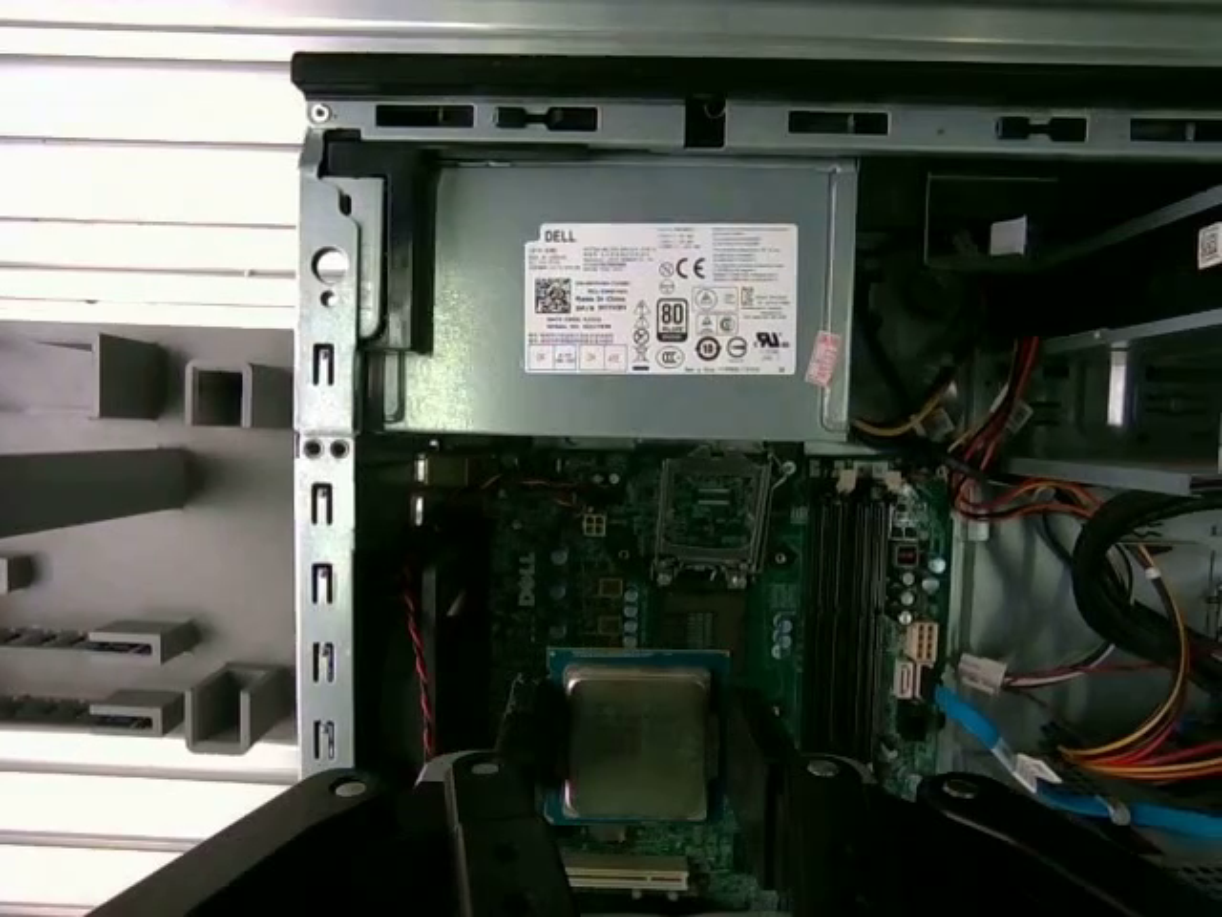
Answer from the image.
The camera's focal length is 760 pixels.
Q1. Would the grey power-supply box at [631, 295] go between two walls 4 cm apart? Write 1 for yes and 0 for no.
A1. 0

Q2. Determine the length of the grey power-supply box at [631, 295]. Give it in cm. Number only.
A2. 11.8

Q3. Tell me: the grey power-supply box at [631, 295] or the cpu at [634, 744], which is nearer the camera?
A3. cpu

